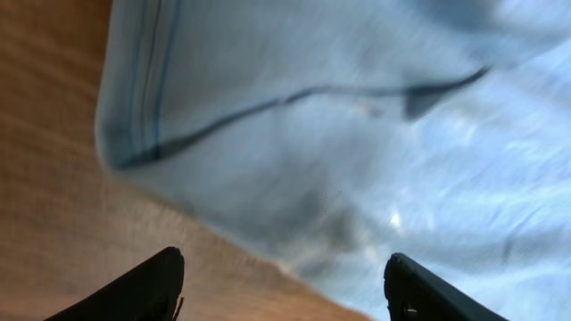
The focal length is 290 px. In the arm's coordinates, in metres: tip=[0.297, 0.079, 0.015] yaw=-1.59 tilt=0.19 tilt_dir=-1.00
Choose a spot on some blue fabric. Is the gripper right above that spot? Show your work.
Blue fabric: pixel (332, 183)
Going straight down, the gripper lands at: (274, 221)
Gap right in the picture ≈ 0.024 m
Gap up in the picture ≈ 0.016 m
Picture right, in the arm's axes = (cos(yaw), sin(yaw)) = (cos(-1.59), sin(-1.59)) = (-0.019, -1.000)
Picture up, in the arm's axes = (-sin(yaw), cos(yaw)) = (1.000, -0.019)
Move = gap right × picture right + gap up × picture up = 0.024 × (-0.019, -1.000) + 0.016 × (1.000, -0.019) = (0.016, -0.024) m
Goal = tip + move = (0.297, 0.079) + (0.016, -0.024) = (0.313, 0.055) m
Length of the move = √(0.016² + (-0.024)²) = 0.029 m
Lined up (within 0.02 m)? 0.029 ≥ 0.02, so no
